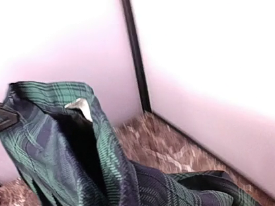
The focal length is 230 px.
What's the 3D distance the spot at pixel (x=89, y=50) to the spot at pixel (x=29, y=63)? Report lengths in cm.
Straight line: 22.3 cm.
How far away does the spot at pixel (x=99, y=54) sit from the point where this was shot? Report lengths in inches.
It's roughly 32.6 in from the lens.
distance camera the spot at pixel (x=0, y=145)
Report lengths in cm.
Its depth is about 72.5 cm.
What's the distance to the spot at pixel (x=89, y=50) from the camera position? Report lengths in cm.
Around 79.7 cm.
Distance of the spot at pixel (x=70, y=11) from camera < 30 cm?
no
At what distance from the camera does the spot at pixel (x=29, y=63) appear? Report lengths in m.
It's roughly 0.688 m from the lens.
